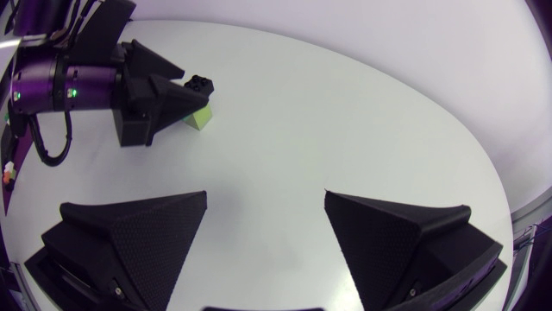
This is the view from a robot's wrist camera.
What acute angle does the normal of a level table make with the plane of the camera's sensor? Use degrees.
62

